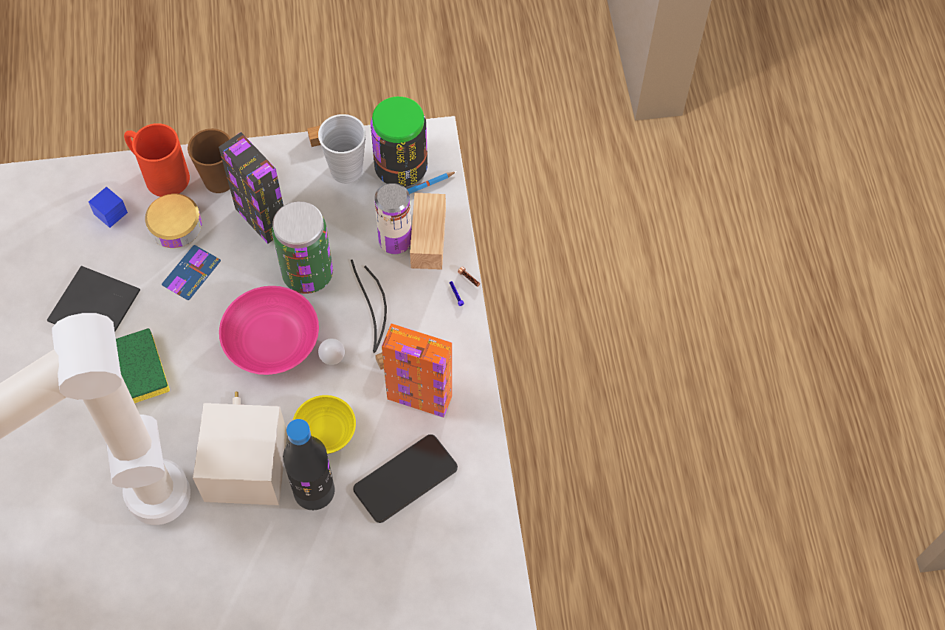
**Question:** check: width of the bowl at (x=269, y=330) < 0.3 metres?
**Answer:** yes

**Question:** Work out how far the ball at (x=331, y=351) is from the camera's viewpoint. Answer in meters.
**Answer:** It's 2.05 metres away.

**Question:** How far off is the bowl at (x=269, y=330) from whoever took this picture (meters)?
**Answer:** 2.11 metres, roughly.

